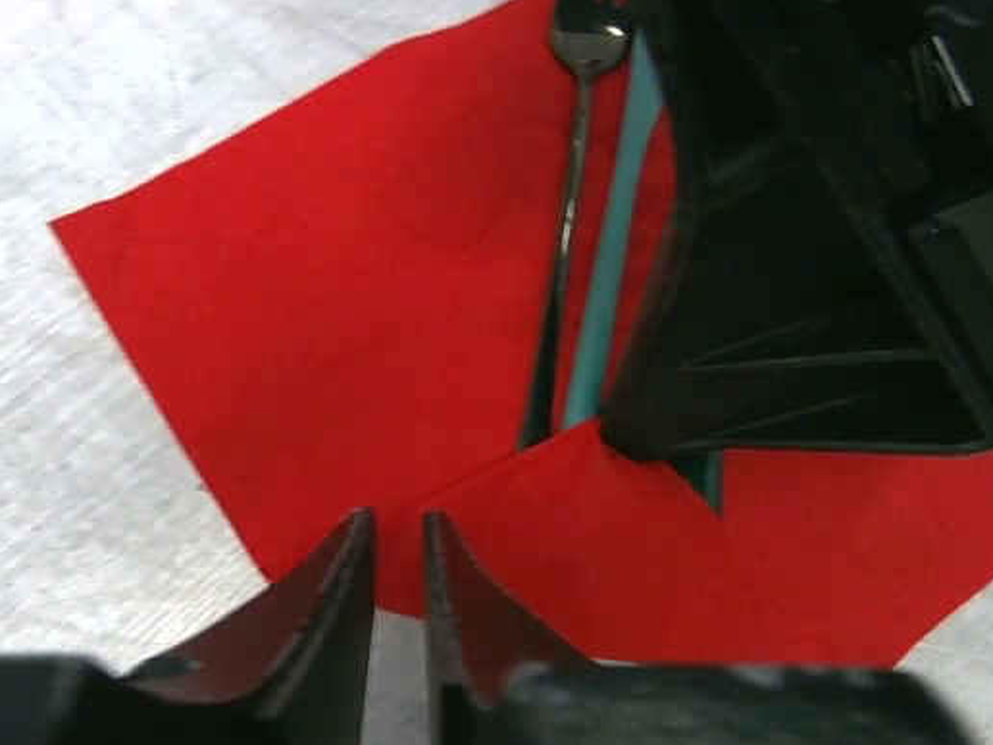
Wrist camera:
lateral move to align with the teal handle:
Right by 6.3 cm
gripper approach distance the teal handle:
12.1 cm
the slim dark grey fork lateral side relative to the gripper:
Right
